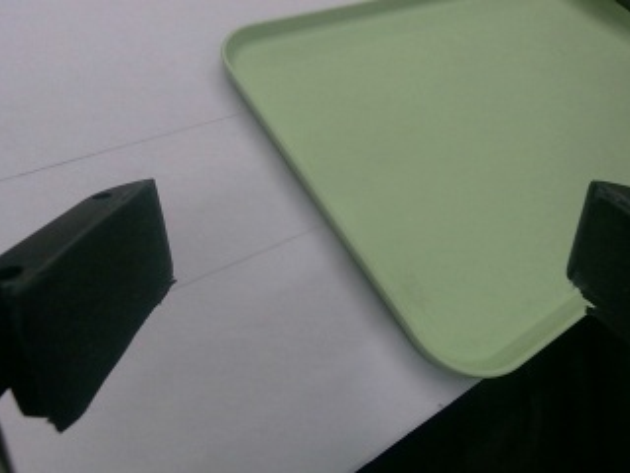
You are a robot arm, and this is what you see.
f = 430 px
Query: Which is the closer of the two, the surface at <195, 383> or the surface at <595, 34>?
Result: The surface at <195, 383>.
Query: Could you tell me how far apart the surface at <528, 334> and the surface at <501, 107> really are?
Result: 16.4 centimeters.
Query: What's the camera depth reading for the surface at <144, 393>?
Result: 17.6 centimeters.
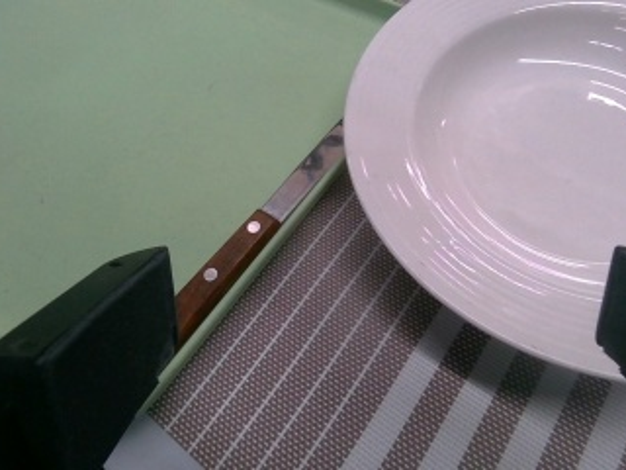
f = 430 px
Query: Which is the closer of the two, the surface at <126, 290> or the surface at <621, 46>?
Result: The surface at <126, 290>.
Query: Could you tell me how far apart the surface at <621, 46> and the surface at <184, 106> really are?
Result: 23.1 centimeters.
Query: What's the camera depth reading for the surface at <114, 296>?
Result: 7.2 centimeters.
